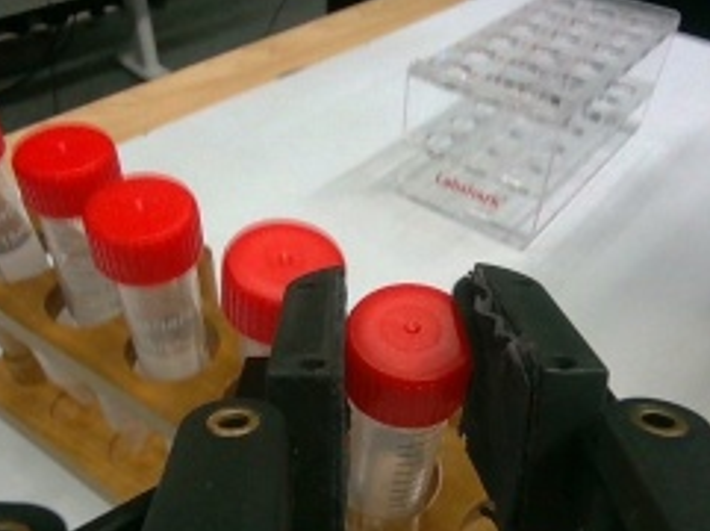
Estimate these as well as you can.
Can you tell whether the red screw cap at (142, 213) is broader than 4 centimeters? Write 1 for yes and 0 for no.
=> 0
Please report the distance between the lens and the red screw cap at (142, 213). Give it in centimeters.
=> 12 centimeters
